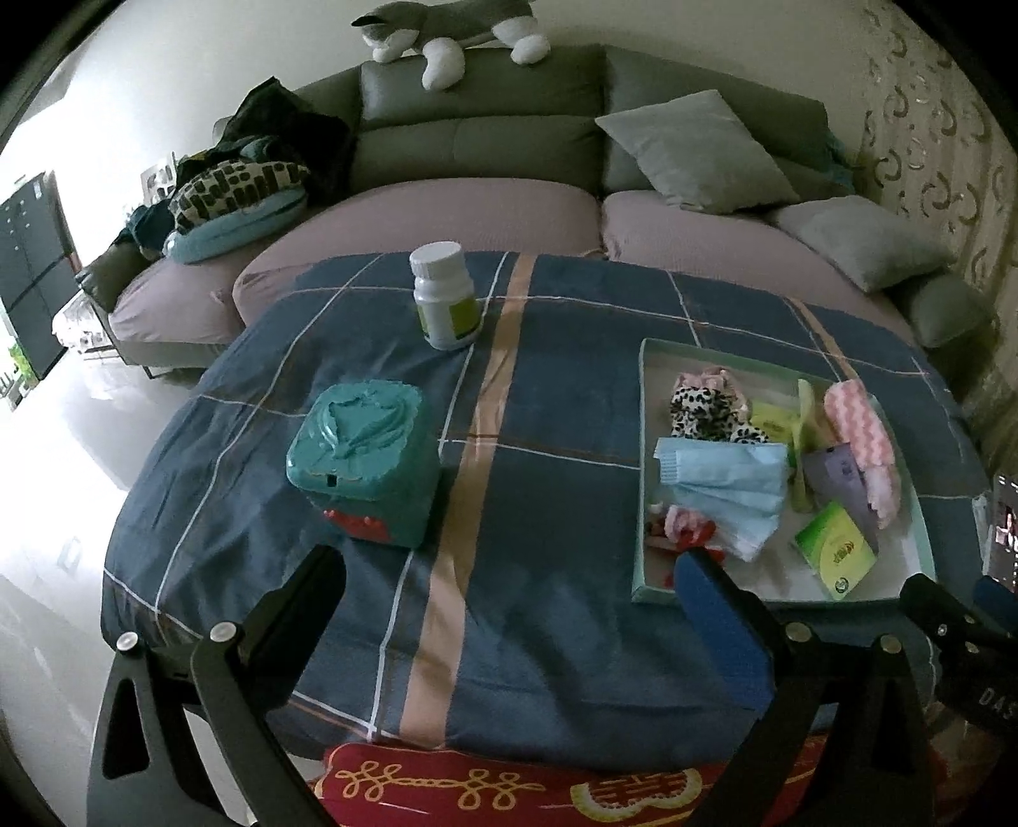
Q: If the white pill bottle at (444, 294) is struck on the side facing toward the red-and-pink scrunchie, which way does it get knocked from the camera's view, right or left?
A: Left.
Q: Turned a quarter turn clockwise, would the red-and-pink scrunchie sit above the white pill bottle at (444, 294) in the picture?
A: No.
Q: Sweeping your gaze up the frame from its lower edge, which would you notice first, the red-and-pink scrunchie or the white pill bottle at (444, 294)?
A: The red-and-pink scrunchie.
